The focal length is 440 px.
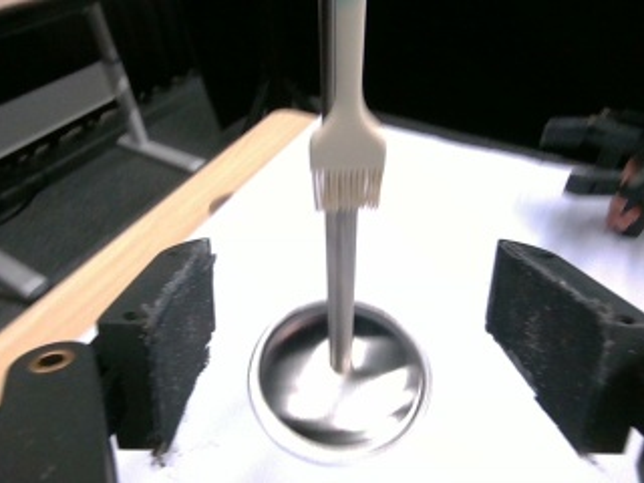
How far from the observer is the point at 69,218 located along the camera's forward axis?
1.843m

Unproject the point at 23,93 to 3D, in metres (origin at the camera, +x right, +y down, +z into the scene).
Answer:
(-1.377, -0.681, 1.971)

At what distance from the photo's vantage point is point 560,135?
1.483 feet

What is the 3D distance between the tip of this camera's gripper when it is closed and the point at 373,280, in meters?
0.332

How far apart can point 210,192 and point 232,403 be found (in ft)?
1.109

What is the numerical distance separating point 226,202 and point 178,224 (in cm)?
6.9

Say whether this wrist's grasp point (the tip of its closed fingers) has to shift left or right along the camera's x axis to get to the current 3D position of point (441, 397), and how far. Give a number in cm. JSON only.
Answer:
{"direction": "right", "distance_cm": 8.6}

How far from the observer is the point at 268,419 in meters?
0.330

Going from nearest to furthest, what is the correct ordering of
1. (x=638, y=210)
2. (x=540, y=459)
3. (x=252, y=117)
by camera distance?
(x=540, y=459) → (x=638, y=210) → (x=252, y=117)

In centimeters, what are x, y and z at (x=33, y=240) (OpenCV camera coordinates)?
(-117.8, -0.4, 174.8)

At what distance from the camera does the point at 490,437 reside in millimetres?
320

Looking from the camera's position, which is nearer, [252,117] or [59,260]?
[59,260]

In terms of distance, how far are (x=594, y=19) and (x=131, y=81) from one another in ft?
7.912

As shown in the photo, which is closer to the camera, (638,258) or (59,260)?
(638,258)

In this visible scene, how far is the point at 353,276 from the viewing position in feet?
0.912

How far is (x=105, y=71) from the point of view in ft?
6.171

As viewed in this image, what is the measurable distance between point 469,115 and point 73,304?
4.220 feet

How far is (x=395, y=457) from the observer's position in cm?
31.1

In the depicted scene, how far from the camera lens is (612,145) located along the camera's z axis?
1.405 ft

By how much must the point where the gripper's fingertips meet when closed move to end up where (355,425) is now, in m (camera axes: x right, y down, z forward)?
(0.017, 0.129, 0.210)

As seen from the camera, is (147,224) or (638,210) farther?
(147,224)

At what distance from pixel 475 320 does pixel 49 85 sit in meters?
2.257

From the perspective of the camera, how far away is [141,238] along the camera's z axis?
1.772 ft

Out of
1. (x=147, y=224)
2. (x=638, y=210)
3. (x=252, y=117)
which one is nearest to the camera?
(x=638, y=210)

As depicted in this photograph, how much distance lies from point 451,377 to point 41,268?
5.686ft

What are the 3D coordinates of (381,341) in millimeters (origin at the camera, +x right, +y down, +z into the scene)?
(51, 85, 375)

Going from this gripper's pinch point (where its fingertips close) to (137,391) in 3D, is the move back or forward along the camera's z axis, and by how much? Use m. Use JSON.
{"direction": "back", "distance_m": 0.044}
